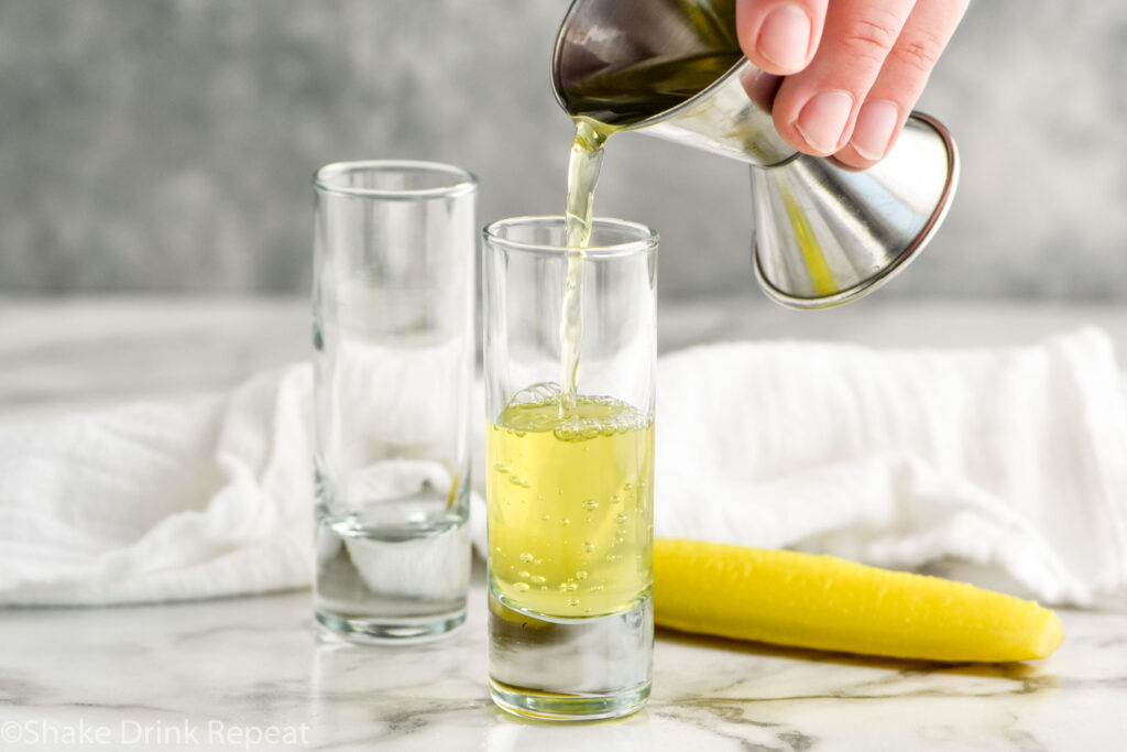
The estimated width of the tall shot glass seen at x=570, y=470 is 3.3 cm.
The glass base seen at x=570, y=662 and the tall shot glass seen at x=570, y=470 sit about 4.0 cm from each other.
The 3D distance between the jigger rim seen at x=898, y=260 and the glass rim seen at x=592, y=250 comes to 7.1 cm.
